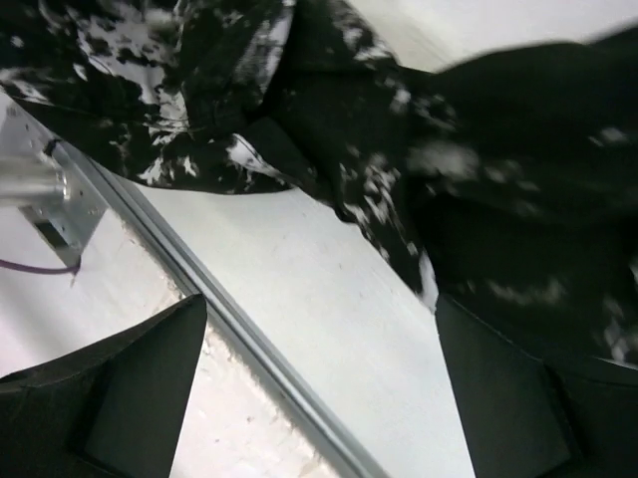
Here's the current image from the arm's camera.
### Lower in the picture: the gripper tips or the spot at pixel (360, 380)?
the spot at pixel (360, 380)

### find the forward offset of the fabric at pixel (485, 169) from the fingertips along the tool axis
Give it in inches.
about 4.6 in

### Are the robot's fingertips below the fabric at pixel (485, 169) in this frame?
yes

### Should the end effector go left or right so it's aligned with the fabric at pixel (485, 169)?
right

